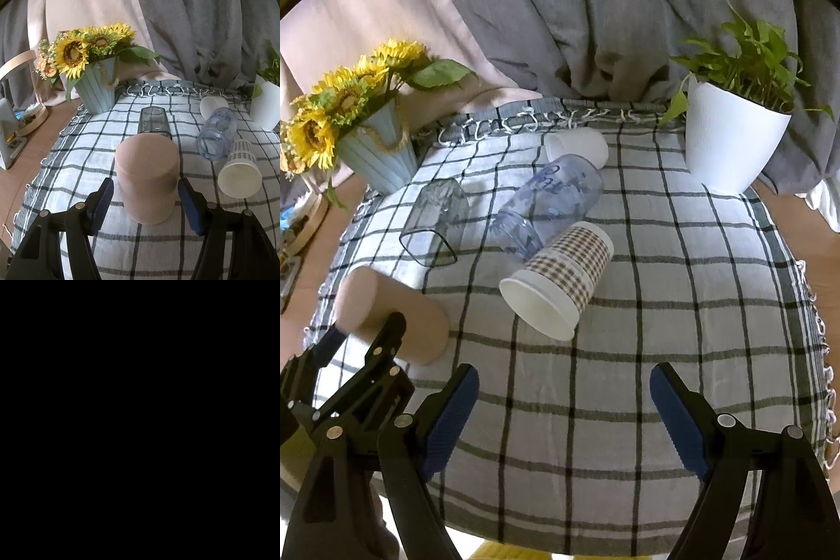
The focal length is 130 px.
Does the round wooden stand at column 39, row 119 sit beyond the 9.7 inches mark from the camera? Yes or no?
yes

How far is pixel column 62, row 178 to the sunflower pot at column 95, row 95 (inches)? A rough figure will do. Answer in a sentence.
Going straight from pixel column 62, row 178 to the sunflower pot at column 95, row 95 covers 9 inches.

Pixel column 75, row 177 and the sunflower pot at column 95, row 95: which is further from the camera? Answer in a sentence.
Given pixel column 75, row 177 and the sunflower pot at column 95, row 95, the farther one from the lens is the sunflower pot at column 95, row 95.

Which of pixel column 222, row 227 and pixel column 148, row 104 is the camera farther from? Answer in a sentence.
Of pixel column 222, row 227 and pixel column 148, row 104, the one sitting further away is pixel column 148, row 104.

